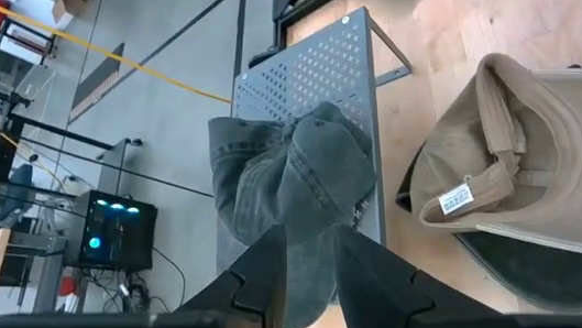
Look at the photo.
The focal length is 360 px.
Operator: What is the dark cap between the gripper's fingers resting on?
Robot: A grey perforated metal stand
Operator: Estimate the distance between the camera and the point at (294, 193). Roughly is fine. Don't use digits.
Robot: three hundred two millimetres
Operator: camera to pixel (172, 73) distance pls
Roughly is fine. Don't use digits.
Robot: two thousand eight hundred fifty-three millimetres
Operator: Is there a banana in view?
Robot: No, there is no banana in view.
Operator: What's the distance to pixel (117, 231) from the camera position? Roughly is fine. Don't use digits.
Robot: two thousand one hundred eighty-seven millimetres
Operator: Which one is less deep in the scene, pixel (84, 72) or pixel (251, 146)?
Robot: pixel (251, 146)
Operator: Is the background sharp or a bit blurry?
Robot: The background looks a bit blurry.
